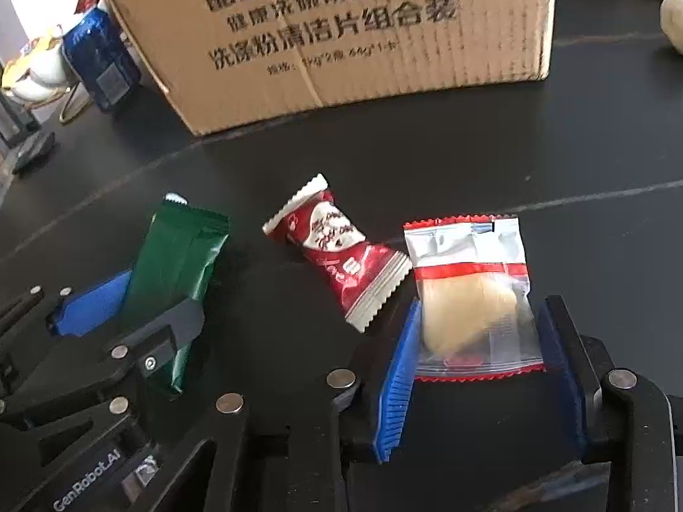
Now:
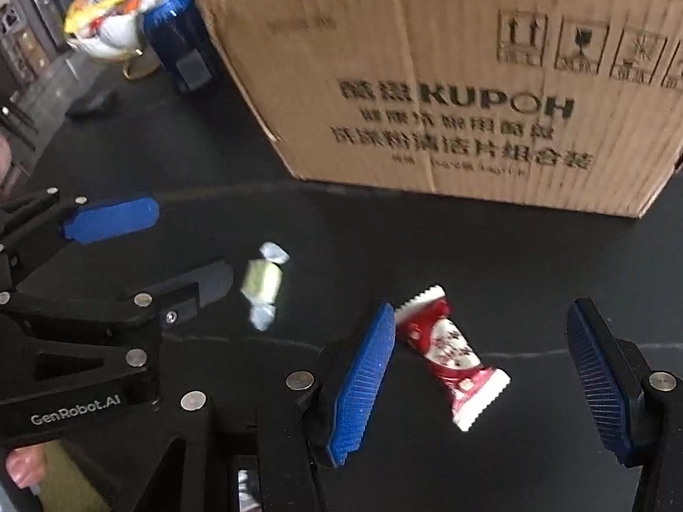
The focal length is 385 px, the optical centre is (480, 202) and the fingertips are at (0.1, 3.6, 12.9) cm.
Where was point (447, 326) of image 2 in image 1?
[326, 208]
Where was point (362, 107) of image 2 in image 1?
[227, 16]
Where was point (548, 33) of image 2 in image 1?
out of view
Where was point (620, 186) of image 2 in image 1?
[501, 35]
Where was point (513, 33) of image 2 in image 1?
out of view
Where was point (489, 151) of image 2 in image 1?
[351, 26]
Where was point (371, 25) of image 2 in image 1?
out of view
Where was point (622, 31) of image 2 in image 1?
out of view
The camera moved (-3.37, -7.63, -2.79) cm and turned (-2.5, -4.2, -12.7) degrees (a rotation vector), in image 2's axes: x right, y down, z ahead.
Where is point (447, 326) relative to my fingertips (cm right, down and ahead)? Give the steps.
In image 1: (326, 208)
Lens distortion: small
Corrected for the turn = (326, 208) rotated by (2.5, 4.2, 12.7) degrees = (362, 161)
Disparity in y = 161 − 326 = -165 px
Pixels from centre = 161 − 202 = -41 px
Depth = (focal length × move down − pixels from centre × move ahead) ÷ disparity = (385 × (-7.63) − (-41) × (-2.79)) ÷ (-165) = (-2937.55 − 114.39) ÷ (-165) = -3051.94 ÷ (-165) = 18.5 cm
Right of the camera ≈ -1.6 cm
Down from the camera ≈ 6.2 cm
Offset = (right, down, depth) − fingertips = (-1.6, 6.2, 18.5) − (0.1, 3.6, 12.9) = (-1.7, 2.6, 5.6) cm
Between the fingers? no
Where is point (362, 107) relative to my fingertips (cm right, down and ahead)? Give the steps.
In image 1: (227, 16)
Lens distortion: too large to triangulate
Estimated depth ≈ 17.4 cm
Right of the camera ≈ -5.7 cm
Down from the camera ≈ -4.5 cm
Offset = (right, down, depth) − fingertips = (-5.7, -4.5, 17.4) − (0.1, 3.6, 12.9) = (-5.8, -8.1, 4.5) cm
Between the fingers? no
